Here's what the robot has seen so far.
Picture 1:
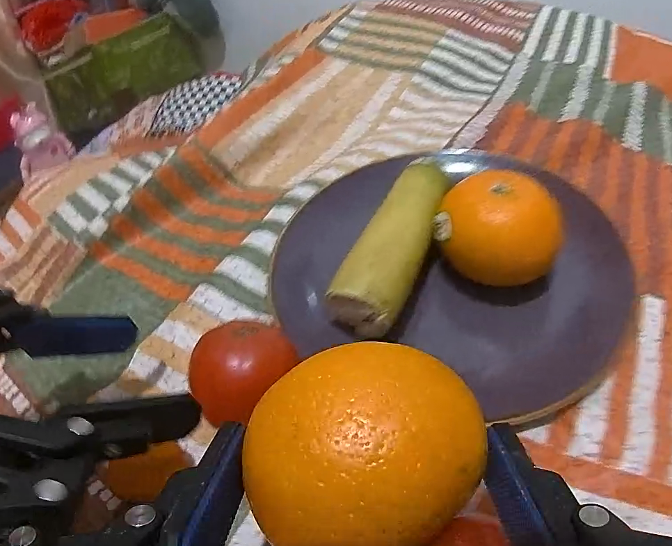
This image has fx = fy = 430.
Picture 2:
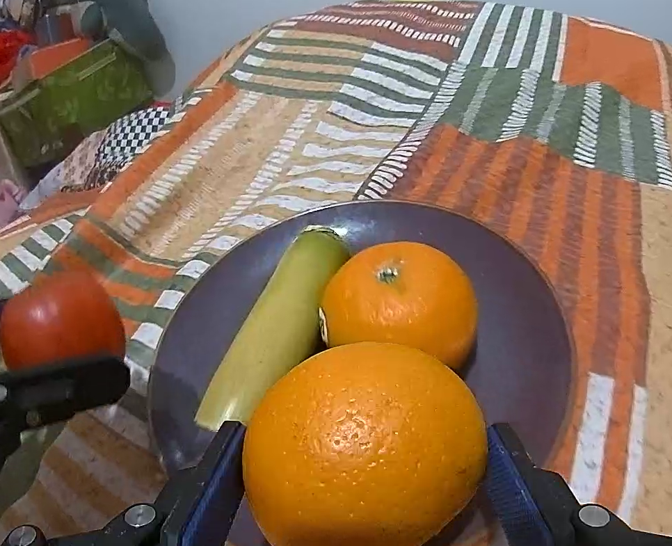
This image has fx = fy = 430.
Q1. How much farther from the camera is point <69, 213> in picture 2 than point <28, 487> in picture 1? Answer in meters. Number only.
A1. 0.286

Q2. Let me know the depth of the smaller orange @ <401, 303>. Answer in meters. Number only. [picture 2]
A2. 0.157

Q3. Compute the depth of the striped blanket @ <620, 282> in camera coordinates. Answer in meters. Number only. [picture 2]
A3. 0.200

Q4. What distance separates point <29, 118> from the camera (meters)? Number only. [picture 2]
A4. 1.120

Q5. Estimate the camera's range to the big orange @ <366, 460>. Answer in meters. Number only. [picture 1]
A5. 0.085

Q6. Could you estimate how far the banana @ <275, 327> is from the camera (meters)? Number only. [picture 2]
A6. 0.176

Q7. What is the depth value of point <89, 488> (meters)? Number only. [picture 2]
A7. 0.163

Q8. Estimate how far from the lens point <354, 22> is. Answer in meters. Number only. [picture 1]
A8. 0.440

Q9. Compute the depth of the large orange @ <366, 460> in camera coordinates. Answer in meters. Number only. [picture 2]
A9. 0.083

